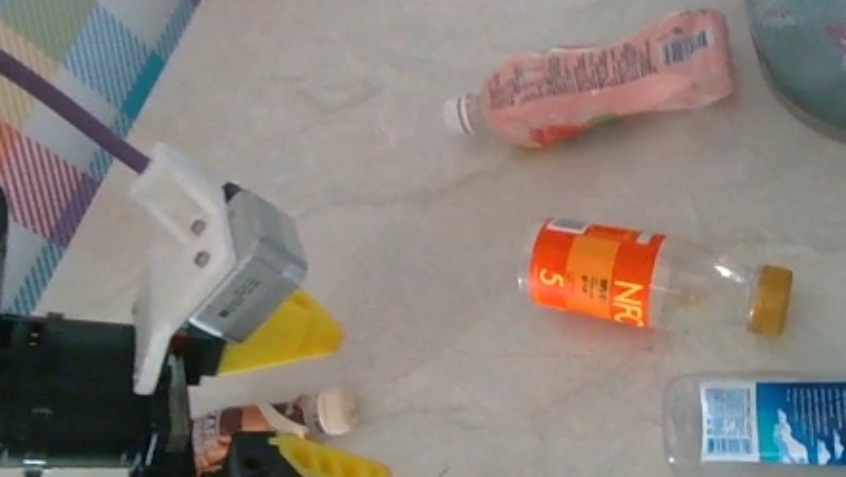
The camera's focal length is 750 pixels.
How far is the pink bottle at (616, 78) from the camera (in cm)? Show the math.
Physical size: about 20.5 cm
Edges: (447, 120), (727, 51)
Size in the image = sqrt((727 - 447)^2 + (120 - 51)^2) = 288 px
Distance from the camera = focal length * physical size / size in the image = 750 * 20.5 / 288 = 53.4 cm
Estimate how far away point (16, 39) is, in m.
0.79
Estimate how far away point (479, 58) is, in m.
0.65
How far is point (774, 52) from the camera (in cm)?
46.1
